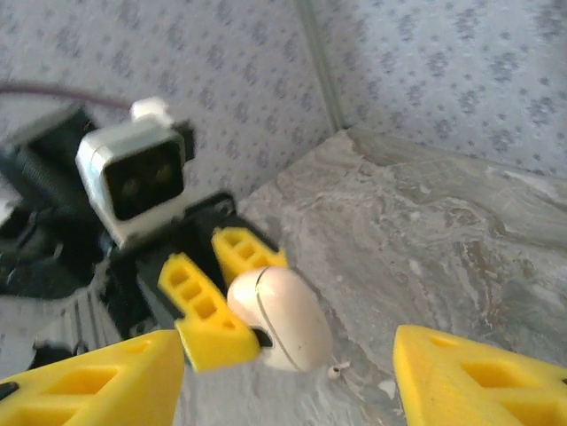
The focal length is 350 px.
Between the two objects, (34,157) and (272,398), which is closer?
(34,157)

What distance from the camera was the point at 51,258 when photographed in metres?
0.26

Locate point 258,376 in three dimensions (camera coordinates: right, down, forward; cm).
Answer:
(-3.6, 22.0, 46.5)

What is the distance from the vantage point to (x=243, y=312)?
0.16m

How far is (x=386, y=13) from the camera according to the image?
637mm

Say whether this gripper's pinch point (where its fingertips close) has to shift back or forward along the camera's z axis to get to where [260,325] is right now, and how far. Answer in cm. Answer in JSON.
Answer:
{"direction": "forward", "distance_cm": 6.0}

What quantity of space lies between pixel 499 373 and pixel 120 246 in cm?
18.1

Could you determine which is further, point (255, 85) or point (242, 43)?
point (255, 85)

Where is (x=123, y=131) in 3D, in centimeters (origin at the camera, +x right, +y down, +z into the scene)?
(-7.7, -3.9, 16.5)

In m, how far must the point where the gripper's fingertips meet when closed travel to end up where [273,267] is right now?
0.06

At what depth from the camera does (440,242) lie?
524 mm

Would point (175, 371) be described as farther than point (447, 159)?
No

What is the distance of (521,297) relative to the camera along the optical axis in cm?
41.9

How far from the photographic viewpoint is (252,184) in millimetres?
885

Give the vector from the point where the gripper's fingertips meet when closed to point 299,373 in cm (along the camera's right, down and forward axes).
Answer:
(1.8, 17.2, 35.5)

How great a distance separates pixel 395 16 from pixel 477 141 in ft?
0.90

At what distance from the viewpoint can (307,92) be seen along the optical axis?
0.88 m

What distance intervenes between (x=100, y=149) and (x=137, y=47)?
597mm

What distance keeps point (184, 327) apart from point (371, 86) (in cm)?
75.3

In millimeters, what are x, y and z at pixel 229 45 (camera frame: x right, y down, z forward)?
(-117, -356, 732)

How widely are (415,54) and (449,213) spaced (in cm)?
30.8

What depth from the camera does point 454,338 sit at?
8.1 centimetres

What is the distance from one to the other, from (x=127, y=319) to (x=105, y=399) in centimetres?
15.5

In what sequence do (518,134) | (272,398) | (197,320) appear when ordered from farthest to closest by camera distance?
1. (518,134)
2. (272,398)
3. (197,320)

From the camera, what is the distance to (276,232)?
68.3 cm

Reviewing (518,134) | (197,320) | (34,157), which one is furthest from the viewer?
(518,134)

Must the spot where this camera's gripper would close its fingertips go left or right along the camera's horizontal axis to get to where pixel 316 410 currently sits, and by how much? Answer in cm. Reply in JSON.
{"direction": "right", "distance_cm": 3.7}
